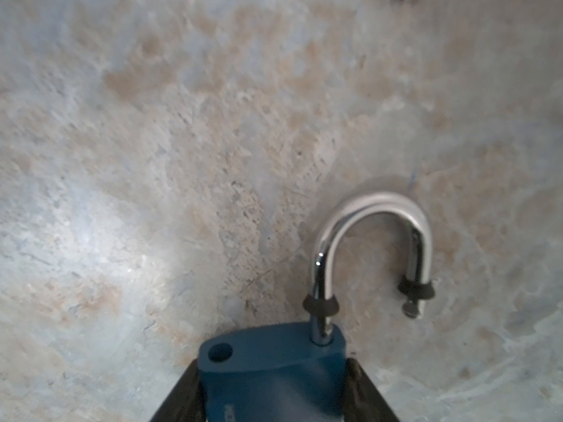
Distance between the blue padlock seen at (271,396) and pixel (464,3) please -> approximately 0.108m
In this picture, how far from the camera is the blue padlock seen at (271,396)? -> approximately 0.077m
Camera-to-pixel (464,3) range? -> approximately 0.073m
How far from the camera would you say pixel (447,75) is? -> approximately 0.077m
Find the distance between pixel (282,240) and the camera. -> approximately 0.084m
